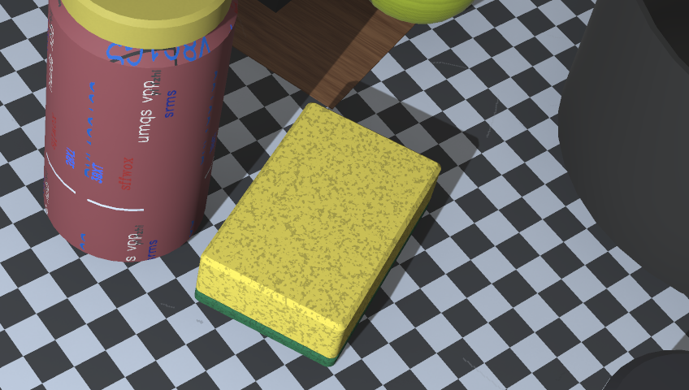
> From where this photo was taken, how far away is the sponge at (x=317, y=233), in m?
about 0.656 meters
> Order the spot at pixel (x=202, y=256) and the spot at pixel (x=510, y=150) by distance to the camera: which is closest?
the spot at pixel (x=202, y=256)
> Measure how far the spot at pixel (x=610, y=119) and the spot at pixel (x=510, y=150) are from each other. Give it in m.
about 0.067 meters
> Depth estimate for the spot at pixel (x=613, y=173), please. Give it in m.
about 0.700 meters
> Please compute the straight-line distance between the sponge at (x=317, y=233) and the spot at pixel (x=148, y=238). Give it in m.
about 0.070 meters
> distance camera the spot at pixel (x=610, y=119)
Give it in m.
about 0.690 meters
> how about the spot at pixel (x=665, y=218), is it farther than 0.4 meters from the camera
yep
